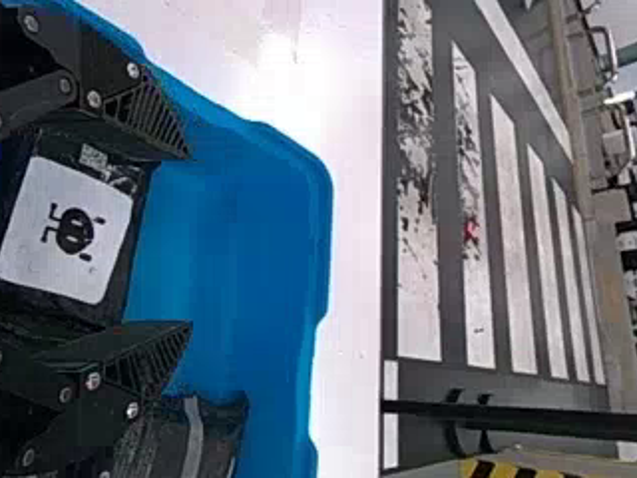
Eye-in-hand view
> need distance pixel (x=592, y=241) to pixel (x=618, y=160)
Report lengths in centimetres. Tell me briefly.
Straight-line distance, pixel (x=592, y=241) to pixel (x=618, y=160): 163.0 centimetres.
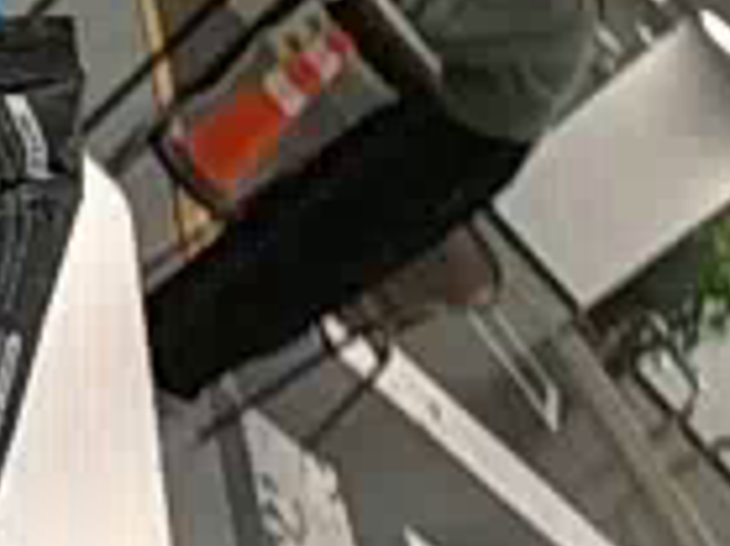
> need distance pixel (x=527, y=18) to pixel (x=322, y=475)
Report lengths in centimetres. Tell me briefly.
Straight-line distance, pixel (x=527, y=18) to pixel (x=322, y=475): 161.8 centimetres.
